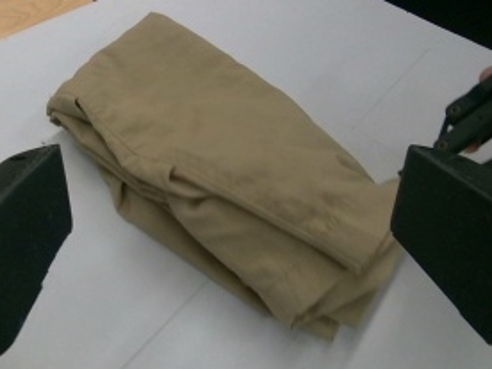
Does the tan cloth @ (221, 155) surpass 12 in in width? no
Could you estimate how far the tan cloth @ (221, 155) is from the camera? It's roughly 22.7 cm from the lens.
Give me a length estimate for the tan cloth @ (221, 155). Probably 24.7 cm.
